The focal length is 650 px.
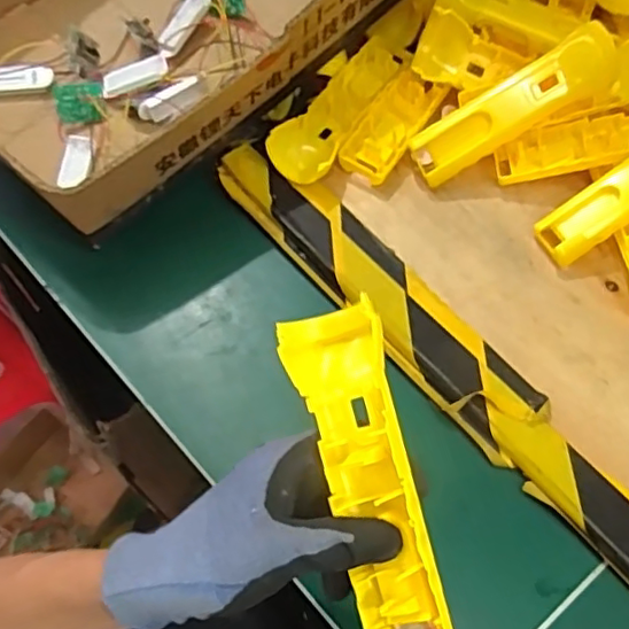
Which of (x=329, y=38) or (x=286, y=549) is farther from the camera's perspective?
(x=329, y=38)

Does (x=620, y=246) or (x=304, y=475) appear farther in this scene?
(x=620, y=246)

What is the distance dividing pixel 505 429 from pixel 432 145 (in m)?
0.23

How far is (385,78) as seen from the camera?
1.972 ft

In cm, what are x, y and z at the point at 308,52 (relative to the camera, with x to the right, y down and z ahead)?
(-0.1, -19.4, 55.0)

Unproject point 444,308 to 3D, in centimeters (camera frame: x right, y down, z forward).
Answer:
(9.9, -0.2, 49.0)

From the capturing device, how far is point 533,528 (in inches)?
16.00

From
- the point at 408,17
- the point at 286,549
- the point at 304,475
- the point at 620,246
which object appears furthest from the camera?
the point at 408,17

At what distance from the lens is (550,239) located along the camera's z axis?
1.668 feet

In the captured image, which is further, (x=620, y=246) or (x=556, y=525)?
(x=620, y=246)

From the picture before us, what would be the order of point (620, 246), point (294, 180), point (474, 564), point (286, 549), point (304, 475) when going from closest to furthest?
point (286, 549), point (304, 475), point (474, 564), point (620, 246), point (294, 180)

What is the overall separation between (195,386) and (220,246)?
12.2cm

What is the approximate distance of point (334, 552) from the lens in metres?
0.28

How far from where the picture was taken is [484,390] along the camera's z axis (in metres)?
0.45

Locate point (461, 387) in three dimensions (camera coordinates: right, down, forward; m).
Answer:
(0.105, 0.053, 0.452)

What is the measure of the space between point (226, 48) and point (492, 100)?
210mm

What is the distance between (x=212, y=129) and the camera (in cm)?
52.6

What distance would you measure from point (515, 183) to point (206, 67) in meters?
0.26

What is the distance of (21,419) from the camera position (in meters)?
1.19

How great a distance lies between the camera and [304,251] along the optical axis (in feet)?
1.73

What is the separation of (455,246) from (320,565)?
314mm

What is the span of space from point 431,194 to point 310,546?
0.35 m

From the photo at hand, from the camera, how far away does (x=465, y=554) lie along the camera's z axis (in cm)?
40.2
